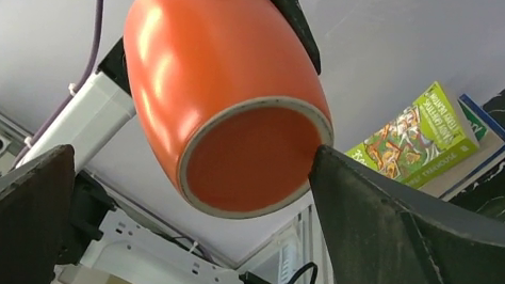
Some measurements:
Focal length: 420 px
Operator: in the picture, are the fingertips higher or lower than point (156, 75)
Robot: Lower
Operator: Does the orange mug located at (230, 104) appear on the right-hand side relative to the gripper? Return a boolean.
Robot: True
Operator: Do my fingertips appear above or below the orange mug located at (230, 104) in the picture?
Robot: Below
